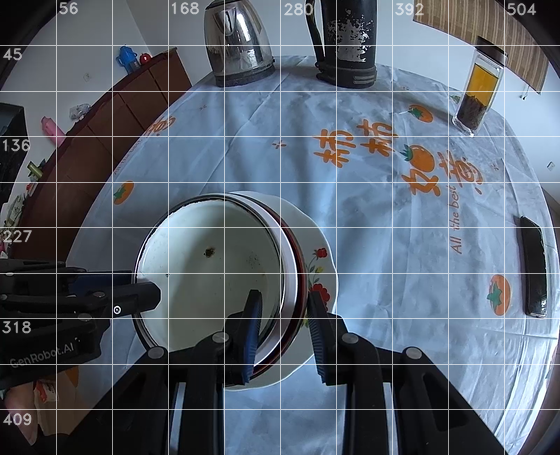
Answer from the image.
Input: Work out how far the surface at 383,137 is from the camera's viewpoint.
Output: 27.0 cm
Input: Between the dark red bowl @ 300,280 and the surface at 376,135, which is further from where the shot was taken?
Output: The surface at 376,135
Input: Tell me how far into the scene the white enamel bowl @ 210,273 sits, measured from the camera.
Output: 16.3 cm
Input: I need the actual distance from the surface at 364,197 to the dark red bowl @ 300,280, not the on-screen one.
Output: 16.3 cm
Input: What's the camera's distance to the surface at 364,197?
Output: 23.2 cm
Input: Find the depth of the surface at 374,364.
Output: 6.1 cm
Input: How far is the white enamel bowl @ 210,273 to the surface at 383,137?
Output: 29.7 cm
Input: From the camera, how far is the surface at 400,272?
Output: 19.2 cm
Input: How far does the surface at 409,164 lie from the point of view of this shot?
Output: 24.5 cm
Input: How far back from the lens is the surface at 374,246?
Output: 20.6 cm
